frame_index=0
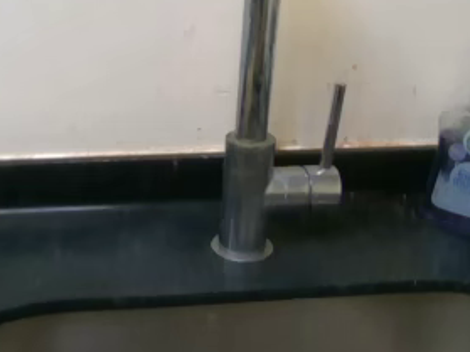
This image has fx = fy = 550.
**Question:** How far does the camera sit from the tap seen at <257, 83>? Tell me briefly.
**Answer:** 38.9 centimetres.

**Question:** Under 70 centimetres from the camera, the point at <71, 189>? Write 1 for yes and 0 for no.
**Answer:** 1

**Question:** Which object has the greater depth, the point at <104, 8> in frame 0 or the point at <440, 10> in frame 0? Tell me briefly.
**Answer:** The point at <440, 10> in frame 0 is farther.

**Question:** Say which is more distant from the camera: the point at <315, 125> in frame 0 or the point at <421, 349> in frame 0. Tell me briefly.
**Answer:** I think the point at <315, 125> in frame 0.

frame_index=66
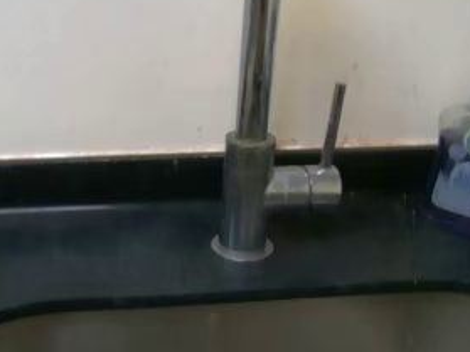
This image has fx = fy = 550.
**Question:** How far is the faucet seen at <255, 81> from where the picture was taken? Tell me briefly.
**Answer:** Somewhere near 38.8 centimetres.

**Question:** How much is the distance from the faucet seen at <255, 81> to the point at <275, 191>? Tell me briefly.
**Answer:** The distance is about 8.3 centimetres.

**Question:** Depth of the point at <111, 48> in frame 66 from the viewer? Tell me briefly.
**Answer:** I'd estimate 45.3 centimetres.

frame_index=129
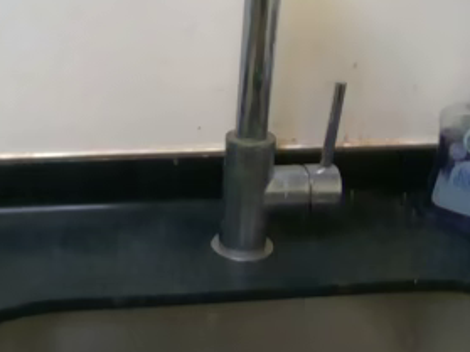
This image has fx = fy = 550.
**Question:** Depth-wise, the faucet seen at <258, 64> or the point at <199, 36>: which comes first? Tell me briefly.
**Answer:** It's the faucet seen at <258, 64>.

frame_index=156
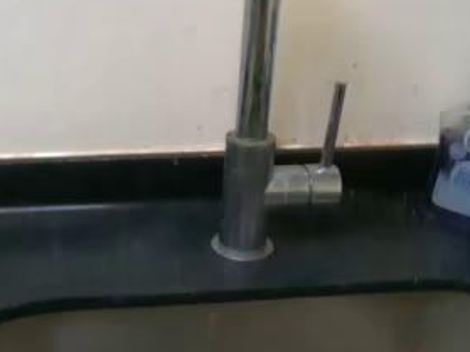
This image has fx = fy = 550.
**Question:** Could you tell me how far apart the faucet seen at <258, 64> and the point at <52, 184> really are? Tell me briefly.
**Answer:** Around 21.2 centimetres, point to point.

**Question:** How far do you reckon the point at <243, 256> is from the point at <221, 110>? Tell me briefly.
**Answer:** They're about 14.1 centimetres apart.

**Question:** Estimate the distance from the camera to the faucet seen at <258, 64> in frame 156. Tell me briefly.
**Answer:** 38.3 centimetres or so.

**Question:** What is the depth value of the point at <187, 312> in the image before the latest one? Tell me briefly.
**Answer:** It's 37.9 centimetres away.

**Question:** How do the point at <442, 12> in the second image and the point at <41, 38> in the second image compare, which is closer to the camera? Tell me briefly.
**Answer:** Should be the point at <41, 38> in the second image.

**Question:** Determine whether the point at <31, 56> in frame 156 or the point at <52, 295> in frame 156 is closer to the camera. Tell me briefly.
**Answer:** That would be the point at <52, 295> in frame 156.

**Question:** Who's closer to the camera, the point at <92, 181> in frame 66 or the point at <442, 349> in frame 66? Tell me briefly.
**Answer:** The point at <442, 349> in frame 66 is the nearer one.

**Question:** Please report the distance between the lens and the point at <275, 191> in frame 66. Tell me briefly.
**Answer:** The point at <275, 191> in frame 66 sits about 41.8 centimetres away.

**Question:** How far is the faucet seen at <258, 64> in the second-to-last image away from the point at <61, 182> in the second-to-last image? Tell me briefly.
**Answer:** They're about 20.6 centimetres apart.

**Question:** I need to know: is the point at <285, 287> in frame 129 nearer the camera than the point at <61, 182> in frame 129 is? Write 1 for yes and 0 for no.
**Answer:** 1

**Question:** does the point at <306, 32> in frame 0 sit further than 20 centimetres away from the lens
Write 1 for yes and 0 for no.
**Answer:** 1

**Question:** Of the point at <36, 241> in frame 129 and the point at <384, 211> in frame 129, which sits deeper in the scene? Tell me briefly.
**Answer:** I'd go with the point at <384, 211> in frame 129.

